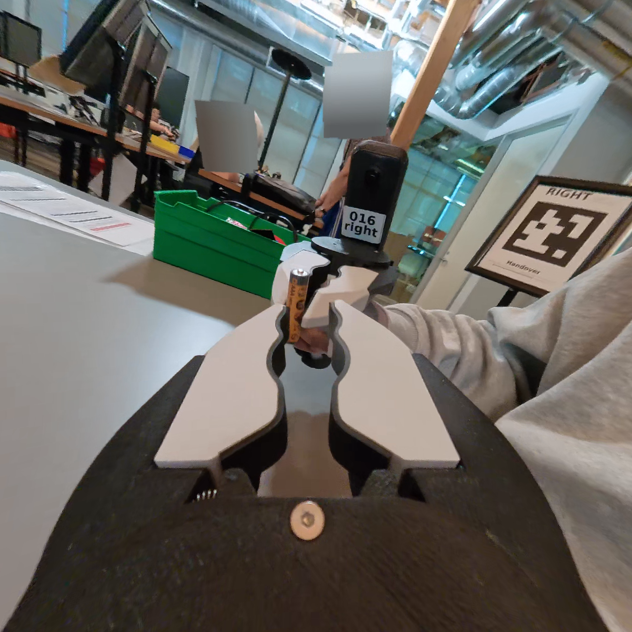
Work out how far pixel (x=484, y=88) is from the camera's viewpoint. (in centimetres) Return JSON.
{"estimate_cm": 309.6}

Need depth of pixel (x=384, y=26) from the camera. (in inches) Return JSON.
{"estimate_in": 146.0}

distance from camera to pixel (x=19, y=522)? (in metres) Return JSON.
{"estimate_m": 0.130}

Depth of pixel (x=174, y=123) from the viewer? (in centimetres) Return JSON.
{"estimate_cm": 490.9}

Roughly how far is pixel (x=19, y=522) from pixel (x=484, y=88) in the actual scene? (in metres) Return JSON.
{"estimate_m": 4.277}

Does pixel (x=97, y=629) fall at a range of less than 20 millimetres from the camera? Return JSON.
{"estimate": false}

